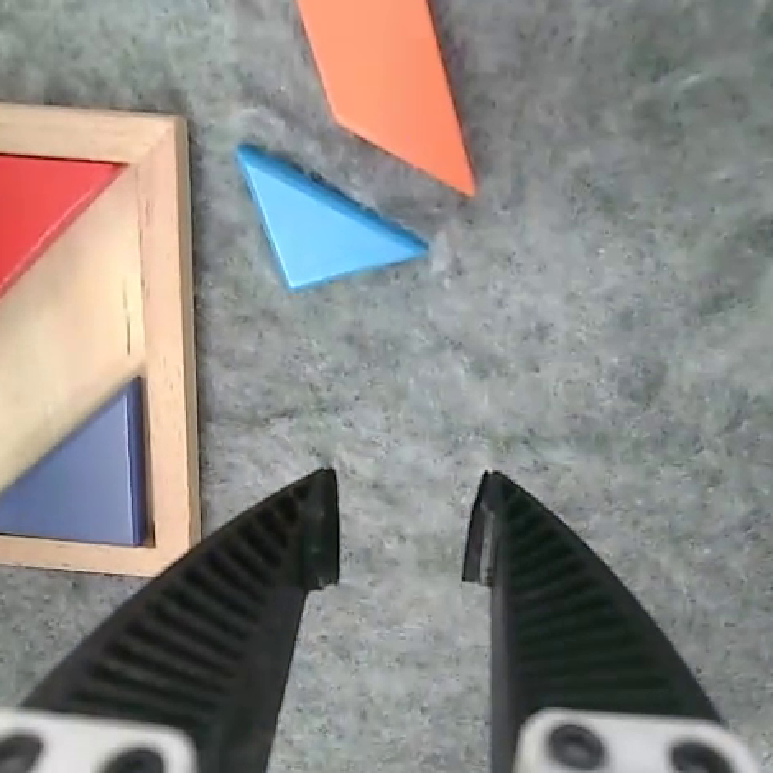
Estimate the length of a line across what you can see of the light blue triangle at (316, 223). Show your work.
True size ≈ 2.4 cm
Edges: (284, 279), (337, 190)
Apparent size = √((337 − 284)² + (279 − 190)²) = 104 px
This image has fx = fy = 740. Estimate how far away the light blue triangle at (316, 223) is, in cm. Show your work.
Distance from the camera = focal length × true size / apparent size = 740 × 2.4 / 104 = 17.1 cm
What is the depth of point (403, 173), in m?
0.17
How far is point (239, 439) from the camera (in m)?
0.20
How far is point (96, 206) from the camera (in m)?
0.17
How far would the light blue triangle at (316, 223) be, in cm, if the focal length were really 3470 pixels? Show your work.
Distance from the camera = focal length × true size / apparent size = 3470 × 2.4 / 104 = 80.1 cm
